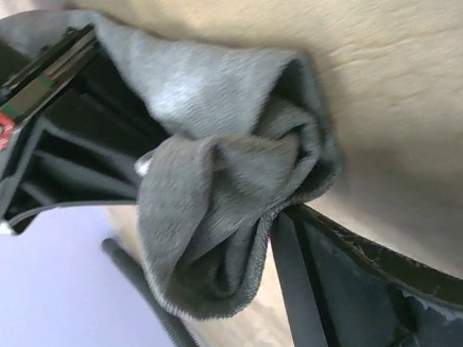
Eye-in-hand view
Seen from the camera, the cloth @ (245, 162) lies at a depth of 4.8 inches.
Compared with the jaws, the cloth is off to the right.
